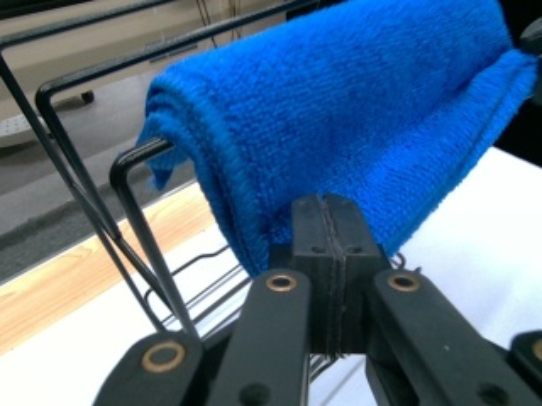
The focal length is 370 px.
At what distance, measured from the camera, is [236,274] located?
1.241 feet

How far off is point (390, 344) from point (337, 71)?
0.279 feet

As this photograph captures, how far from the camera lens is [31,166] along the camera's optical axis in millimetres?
1509

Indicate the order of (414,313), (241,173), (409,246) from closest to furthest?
(414,313) → (241,173) → (409,246)

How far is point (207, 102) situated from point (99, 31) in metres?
1.36

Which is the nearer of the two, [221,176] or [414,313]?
[414,313]

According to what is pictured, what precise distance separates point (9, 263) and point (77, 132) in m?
0.71

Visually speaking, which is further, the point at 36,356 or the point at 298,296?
the point at 36,356

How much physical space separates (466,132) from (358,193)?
0.191 ft

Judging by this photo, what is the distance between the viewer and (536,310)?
33.7 cm

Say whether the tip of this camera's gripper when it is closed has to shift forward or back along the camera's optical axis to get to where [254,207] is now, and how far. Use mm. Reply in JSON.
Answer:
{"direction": "back", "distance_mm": 25}

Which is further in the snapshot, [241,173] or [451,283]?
[451,283]

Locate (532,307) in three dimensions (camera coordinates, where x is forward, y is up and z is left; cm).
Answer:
(33.9, -9.9, -25.0)

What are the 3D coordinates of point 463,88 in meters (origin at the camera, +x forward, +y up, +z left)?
(0.144, 0.046, -0.077)

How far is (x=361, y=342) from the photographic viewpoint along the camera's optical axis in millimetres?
80

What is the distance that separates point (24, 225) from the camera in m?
1.29

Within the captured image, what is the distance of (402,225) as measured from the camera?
0.349 feet

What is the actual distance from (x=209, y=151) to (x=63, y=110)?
203.7 cm

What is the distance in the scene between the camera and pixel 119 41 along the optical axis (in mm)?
1267

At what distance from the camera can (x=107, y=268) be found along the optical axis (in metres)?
0.41

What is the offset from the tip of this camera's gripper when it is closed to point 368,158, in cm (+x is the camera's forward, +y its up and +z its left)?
(0.3, 2.2, -1.7)

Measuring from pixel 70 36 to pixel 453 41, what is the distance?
1.33 meters

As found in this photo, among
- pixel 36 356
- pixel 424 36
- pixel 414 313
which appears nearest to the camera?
pixel 414 313

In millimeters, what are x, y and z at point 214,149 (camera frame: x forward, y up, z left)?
(80, 12, 12)

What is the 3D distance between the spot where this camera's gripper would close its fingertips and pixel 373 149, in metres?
0.03

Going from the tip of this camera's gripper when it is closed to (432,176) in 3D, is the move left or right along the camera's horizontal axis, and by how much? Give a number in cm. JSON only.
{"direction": "right", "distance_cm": 4.1}

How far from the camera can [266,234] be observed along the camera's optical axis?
0.309ft
